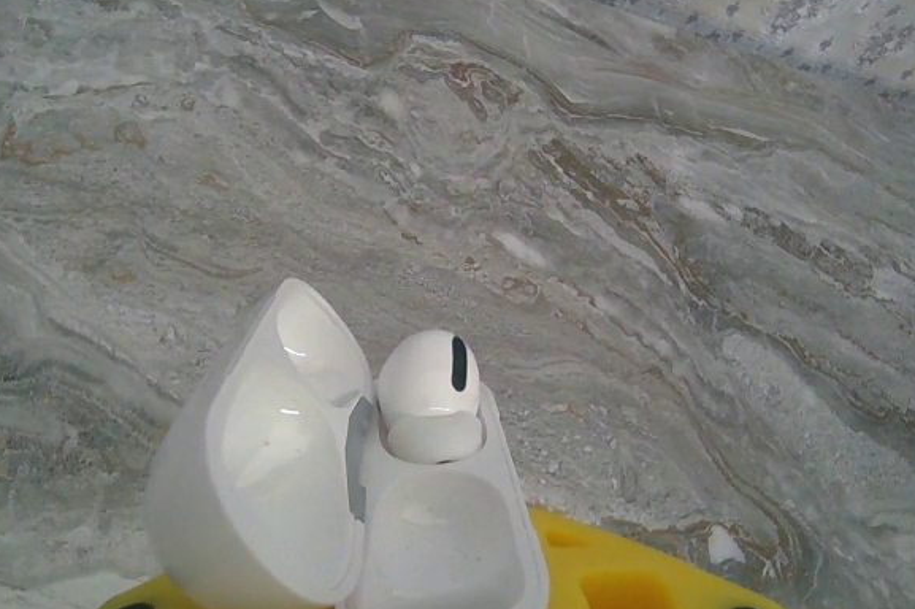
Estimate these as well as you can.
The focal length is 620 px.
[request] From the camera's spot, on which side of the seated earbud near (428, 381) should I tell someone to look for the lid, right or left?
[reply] left
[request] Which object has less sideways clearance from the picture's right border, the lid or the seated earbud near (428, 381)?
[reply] the seated earbud
